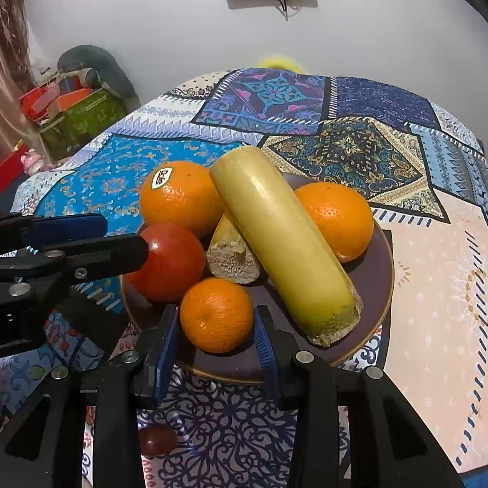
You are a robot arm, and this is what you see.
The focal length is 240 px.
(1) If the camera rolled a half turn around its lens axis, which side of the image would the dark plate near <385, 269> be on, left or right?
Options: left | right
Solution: left
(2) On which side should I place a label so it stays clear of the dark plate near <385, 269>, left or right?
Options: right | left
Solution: left
